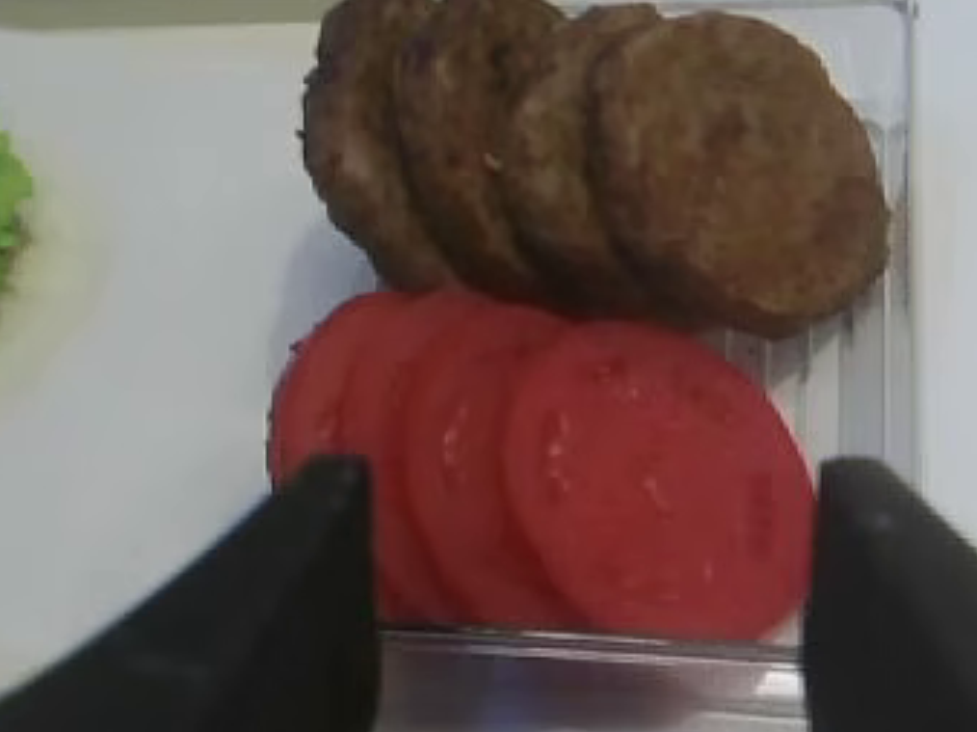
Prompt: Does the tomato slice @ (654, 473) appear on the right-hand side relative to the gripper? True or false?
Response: True.

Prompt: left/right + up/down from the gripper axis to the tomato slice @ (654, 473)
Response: Right: 1.6 cm, down: 10.0 cm.

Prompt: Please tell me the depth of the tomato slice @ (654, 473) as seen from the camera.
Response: 33.6 cm.

